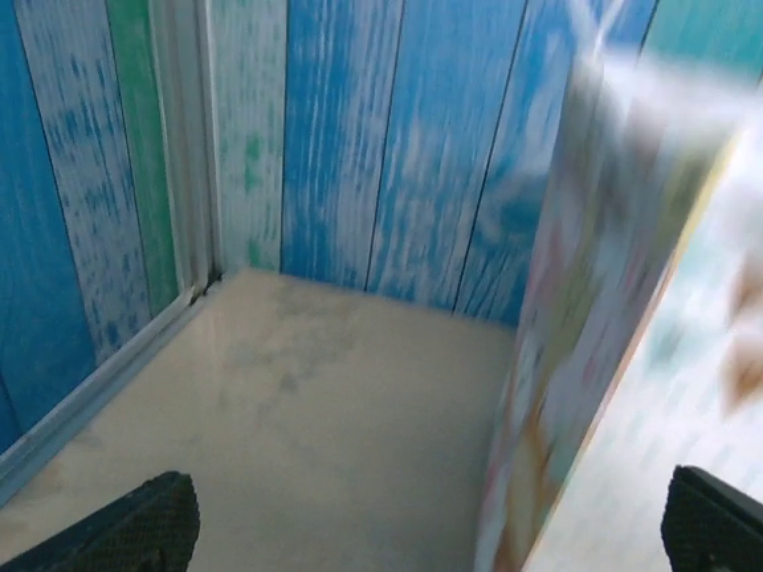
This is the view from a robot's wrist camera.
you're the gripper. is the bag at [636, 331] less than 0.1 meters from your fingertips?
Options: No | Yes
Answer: Yes
